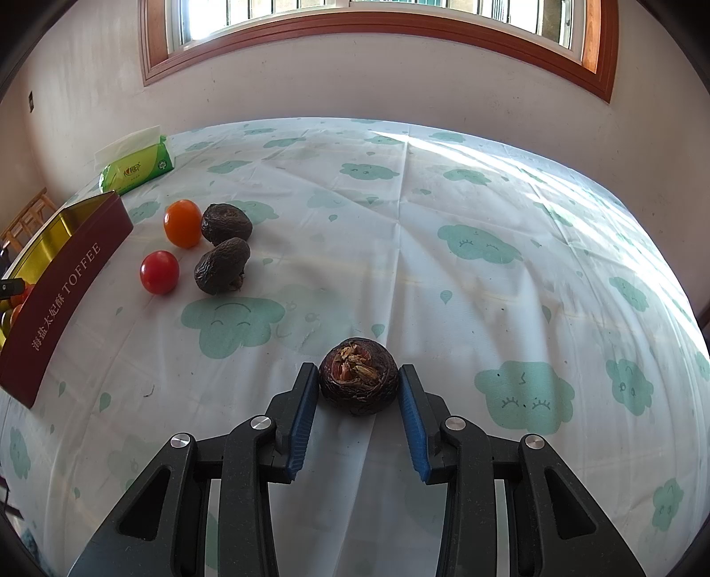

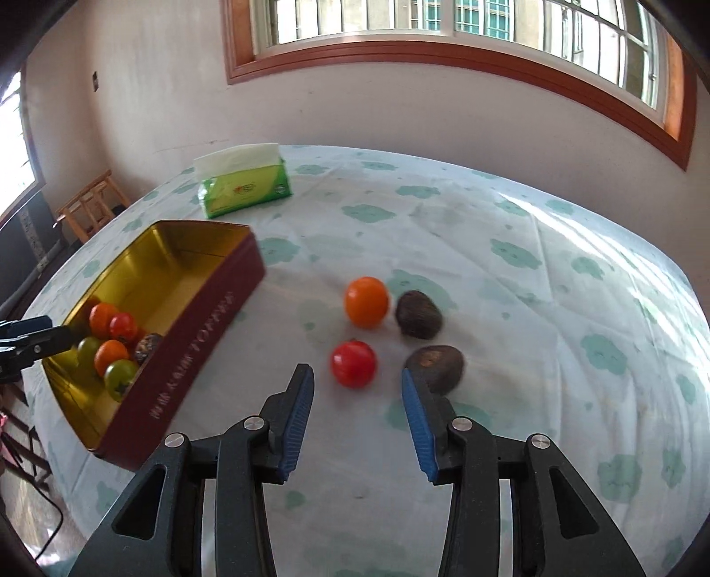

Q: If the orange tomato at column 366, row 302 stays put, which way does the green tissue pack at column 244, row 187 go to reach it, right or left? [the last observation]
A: right
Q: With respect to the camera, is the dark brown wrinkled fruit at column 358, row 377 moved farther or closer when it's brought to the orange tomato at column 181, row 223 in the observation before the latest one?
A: farther
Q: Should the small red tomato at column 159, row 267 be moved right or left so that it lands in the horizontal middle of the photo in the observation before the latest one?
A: right
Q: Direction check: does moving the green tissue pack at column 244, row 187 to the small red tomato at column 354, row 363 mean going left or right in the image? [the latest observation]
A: right
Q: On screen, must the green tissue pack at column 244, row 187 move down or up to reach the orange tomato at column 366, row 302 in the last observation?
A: down
